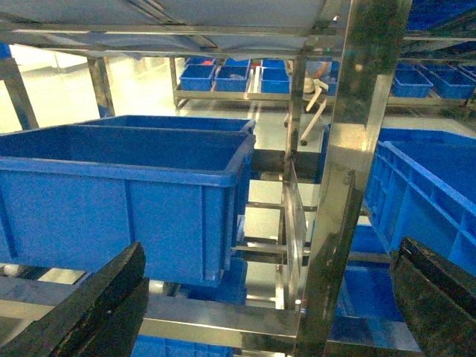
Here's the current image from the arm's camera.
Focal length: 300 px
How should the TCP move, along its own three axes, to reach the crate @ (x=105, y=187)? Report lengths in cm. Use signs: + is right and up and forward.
[-18.5, -13.0, 26.0]
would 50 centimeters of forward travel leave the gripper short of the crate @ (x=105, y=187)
No.
